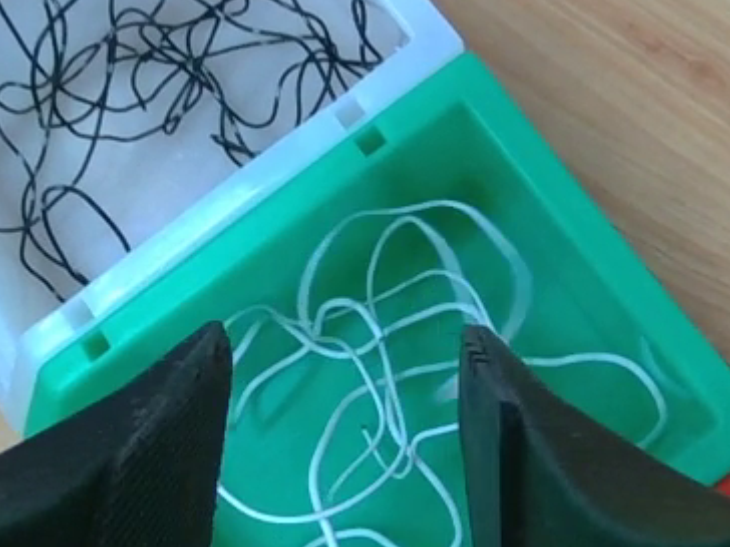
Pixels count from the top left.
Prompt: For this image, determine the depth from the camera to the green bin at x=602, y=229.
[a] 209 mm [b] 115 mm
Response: [a]

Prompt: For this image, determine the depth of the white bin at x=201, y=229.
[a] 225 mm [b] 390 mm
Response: [a]

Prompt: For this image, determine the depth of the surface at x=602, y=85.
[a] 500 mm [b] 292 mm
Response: [b]

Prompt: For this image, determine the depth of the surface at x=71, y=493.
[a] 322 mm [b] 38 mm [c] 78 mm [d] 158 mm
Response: [c]

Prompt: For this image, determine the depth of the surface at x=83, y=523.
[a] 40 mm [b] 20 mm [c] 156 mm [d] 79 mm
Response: [d]

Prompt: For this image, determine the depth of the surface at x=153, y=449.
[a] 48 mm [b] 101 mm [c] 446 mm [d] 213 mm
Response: [b]

